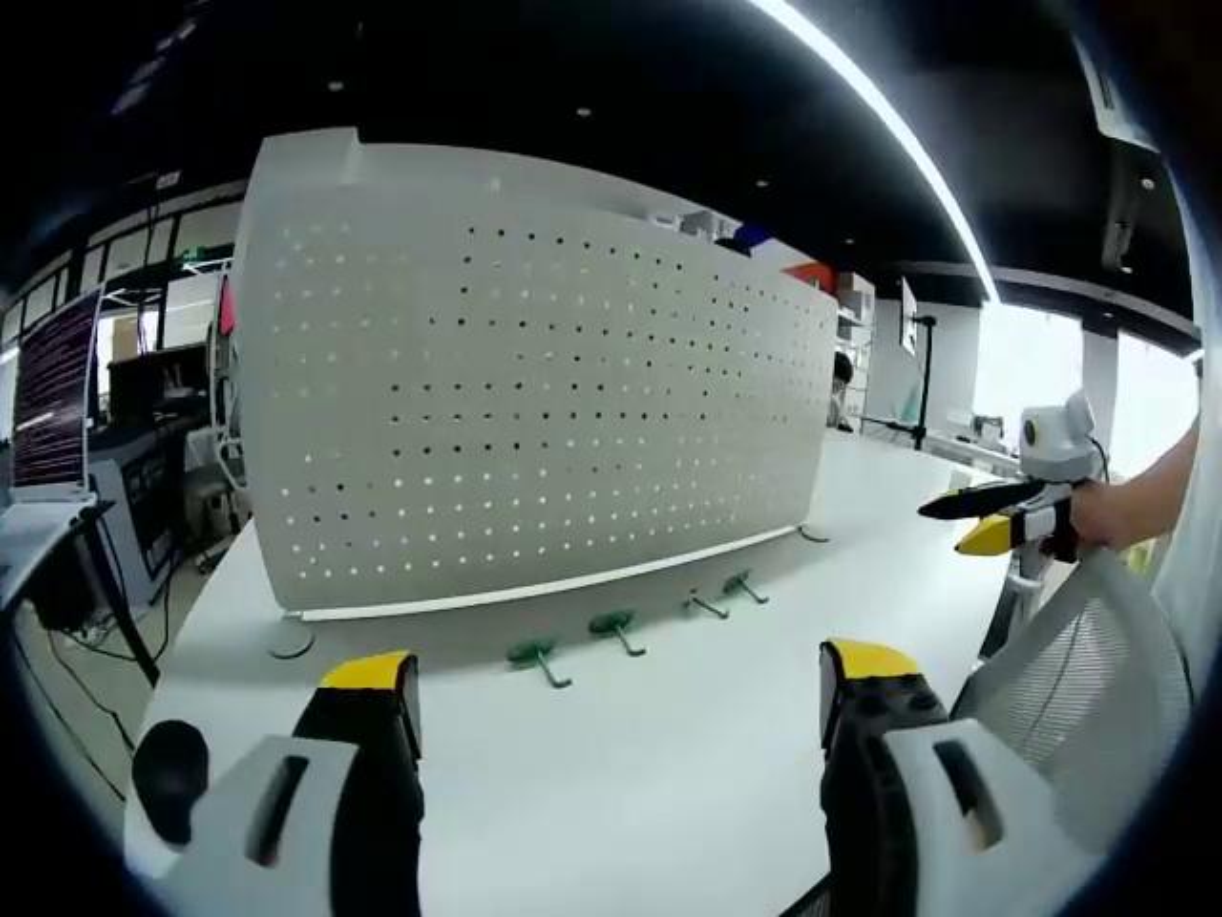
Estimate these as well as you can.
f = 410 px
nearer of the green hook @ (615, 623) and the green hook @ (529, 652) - The green hook @ (529, 652)
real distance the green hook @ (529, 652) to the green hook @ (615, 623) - 84 mm
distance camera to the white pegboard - 301 mm
